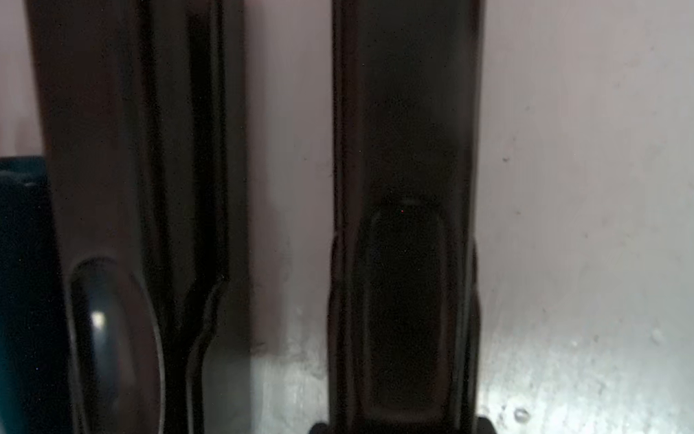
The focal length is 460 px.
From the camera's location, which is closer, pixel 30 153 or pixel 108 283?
pixel 108 283

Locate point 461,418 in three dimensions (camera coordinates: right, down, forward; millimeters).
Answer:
(19, 31, 76)

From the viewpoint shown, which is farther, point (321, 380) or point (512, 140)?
point (321, 380)

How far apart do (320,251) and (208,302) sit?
0.094ft

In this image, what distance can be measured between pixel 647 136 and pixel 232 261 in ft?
0.308

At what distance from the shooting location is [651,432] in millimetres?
110

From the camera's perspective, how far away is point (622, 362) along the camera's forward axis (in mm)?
108

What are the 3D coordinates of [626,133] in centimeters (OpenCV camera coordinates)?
(6.1, -1.7, 9.6)

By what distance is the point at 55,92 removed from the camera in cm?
7.5

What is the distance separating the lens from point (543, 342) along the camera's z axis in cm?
10.9

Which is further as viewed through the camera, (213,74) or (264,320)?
(264,320)

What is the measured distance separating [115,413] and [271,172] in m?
0.054

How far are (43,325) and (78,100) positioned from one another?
50 mm

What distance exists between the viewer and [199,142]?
9.0cm

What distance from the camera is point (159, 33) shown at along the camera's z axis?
2.95 inches

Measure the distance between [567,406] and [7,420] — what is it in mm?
120

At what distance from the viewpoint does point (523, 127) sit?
99mm

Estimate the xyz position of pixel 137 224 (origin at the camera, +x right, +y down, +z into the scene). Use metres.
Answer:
(-0.034, 0.001, 0.079)

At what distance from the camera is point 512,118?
99 mm

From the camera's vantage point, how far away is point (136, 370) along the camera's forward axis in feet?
0.281

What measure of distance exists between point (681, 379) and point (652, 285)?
0.078 feet
